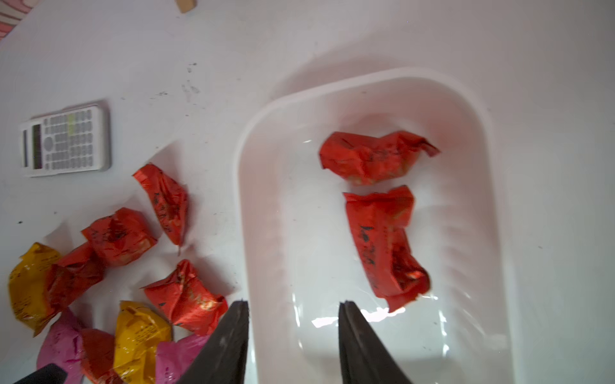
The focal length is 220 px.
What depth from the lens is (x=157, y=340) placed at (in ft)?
0.791

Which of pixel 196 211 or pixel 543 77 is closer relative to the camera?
pixel 543 77

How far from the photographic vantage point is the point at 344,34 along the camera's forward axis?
0.682 feet

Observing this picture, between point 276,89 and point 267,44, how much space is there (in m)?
0.048

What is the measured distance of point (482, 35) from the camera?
0.177 m

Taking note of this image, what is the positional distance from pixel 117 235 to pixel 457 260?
1.160 ft

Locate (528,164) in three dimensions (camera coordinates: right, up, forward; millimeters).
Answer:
(180, 20, 168)

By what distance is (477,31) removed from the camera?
178 mm

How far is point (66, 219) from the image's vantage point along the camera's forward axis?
12.45 inches

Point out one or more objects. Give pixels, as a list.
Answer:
- white storage box (245, 199)

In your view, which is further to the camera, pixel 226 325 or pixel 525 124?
pixel 525 124

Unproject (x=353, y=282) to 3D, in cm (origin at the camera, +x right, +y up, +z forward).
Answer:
(5.1, -7.9, 20.1)

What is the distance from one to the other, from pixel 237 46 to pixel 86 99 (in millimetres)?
245

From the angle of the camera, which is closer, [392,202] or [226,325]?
[226,325]

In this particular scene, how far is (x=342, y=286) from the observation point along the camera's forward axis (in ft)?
0.668

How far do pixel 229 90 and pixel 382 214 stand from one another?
0.203m

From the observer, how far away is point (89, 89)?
30.5 cm

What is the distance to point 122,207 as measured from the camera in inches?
11.25
